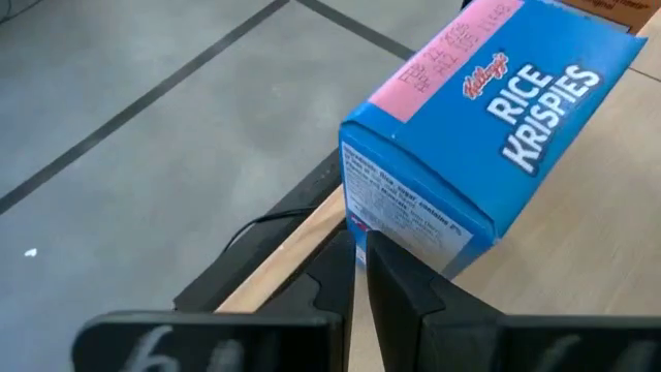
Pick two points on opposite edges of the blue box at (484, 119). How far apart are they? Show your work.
Real size ~ 3.8 cm
Opposite edges: (407, 62), (550, 169)
Size in pixels = sqrt((550 - 407)**2 + (169 - 62)**2) = 179 px
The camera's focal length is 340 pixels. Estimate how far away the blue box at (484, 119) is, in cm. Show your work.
Depth = focal length * real size / size in pixels = 340 * 3.8 / 179 = 7.2 cm
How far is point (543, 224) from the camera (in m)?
0.18
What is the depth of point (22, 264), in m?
1.21
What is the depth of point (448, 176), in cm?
6.3
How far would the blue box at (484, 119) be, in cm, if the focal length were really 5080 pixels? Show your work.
Depth = focal length * real size / size in pixels = 5080 * 3.8 / 179 = 107.8 cm
